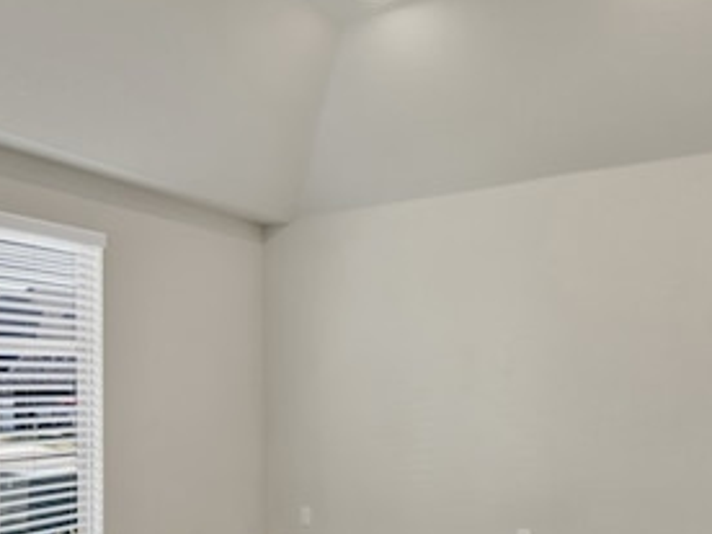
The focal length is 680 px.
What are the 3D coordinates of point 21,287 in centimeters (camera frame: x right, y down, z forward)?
(-164, 13, 344)

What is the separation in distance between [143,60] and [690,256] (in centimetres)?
275

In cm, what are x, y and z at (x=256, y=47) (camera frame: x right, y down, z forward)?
(-48, -103, 360)

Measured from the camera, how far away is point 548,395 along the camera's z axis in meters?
3.68

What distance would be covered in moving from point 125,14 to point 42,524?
2.43 m

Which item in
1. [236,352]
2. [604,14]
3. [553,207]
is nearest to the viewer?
[604,14]

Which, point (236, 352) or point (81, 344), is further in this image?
point (236, 352)

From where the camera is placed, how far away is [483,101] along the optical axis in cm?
373

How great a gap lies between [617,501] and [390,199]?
7.28ft

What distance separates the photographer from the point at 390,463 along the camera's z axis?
4131 millimetres

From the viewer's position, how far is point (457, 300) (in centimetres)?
407

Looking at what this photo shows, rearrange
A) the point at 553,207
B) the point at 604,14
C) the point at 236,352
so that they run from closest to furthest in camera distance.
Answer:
the point at 604,14, the point at 553,207, the point at 236,352

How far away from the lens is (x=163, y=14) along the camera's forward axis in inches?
125

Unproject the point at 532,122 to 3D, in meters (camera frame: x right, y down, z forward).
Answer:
(0.92, -0.71, 3.70)

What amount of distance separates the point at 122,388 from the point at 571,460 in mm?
2512

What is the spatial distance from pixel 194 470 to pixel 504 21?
9.90 feet

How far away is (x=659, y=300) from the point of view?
3466mm

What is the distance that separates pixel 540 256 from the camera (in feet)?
12.6

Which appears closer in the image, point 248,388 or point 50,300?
point 50,300

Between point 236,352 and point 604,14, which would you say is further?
point 236,352

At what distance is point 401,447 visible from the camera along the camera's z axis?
13.5 ft

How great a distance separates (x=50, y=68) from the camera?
3060 millimetres

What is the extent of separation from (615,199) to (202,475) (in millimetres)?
2906
